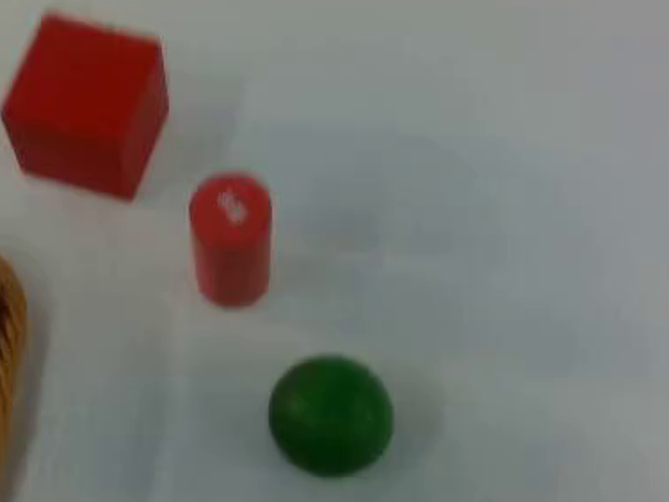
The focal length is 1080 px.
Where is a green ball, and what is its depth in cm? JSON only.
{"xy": [331, 413], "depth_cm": 36.8}
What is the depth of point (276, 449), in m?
0.401
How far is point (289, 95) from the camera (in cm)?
46.0
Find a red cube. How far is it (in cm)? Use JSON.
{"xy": [88, 105], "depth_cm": 40.6}
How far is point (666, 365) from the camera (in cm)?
40.9
